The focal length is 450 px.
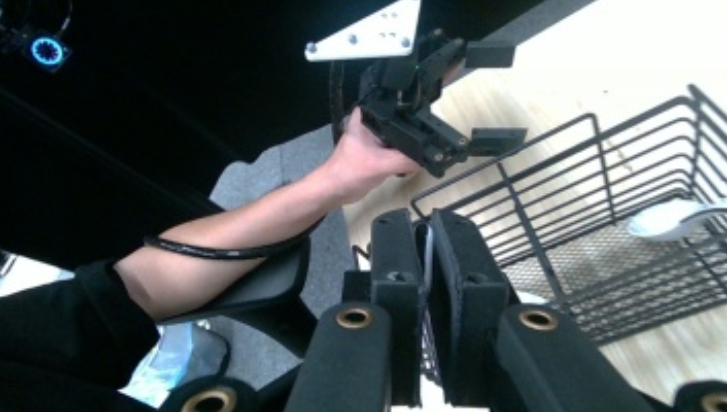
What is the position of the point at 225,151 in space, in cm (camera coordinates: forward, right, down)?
(149.6, -45.7, -18.1)

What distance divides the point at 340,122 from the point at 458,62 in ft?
0.377

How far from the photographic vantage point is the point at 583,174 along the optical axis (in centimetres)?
37.8

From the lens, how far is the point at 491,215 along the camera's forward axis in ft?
1.326

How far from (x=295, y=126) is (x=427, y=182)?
104.0 centimetres

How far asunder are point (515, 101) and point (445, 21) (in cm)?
81.0

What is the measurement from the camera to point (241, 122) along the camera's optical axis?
1.417 metres

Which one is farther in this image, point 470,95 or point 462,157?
point 470,95

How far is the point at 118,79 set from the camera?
1215 millimetres

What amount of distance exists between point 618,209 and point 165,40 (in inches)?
45.26

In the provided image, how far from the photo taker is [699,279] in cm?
29.5

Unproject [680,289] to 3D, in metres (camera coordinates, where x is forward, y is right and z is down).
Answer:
(0.290, 0.212, 0.056)

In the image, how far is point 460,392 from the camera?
0.265ft

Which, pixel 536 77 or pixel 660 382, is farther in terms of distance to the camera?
pixel 536 77

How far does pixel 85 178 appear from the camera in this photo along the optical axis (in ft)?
3.794

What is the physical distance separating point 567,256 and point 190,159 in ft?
4.232

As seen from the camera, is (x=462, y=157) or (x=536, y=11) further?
(x=536, y=11)

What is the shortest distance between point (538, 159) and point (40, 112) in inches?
44.47

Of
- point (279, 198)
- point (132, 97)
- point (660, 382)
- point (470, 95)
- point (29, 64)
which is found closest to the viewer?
point (660, 382)

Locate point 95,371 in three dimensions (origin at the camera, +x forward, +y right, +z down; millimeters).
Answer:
(425, -254, 158)

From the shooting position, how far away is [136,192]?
125.6 cm

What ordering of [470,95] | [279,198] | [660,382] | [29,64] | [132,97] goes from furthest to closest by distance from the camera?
[132,97], [29,64], [470,95], [279,198], [660,382]

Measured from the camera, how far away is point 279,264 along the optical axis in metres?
0.461
